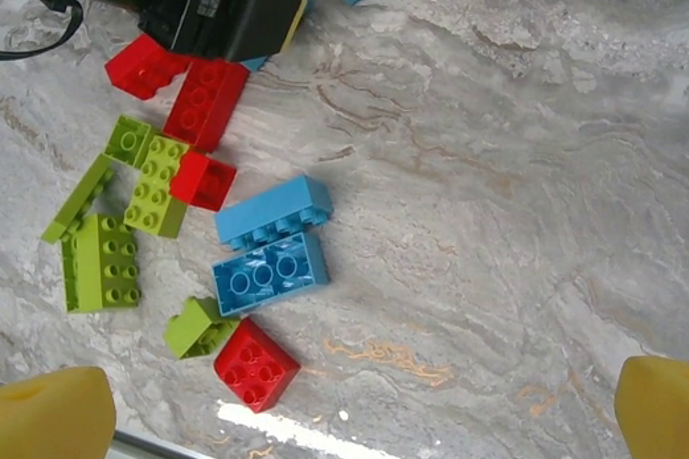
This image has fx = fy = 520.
(1) does the gripper need to shift left to line up with the blue brick at (282,270)
Solution: Yes.
(2) Does the red lego at (253,364) lie closer than 40 centimetres to the tips of the claw?
Solution: Yes.
(3) Estimate the left/right move needed to align the gripper with the lime green brick at (196,331). In centimetres, please.
Solution: 9 centimetres left.
(4) How much further along its pointing direction must the tool tip go to reach the level of the lime green brick at (196,331)? In centimetres, please.
Solution: 17 centimetres.
(5) From the fingertips, how far forward (along the gripper axis) is the blue brick at (282,270)? In centimetres, please.
Solution: 18 centimetres.
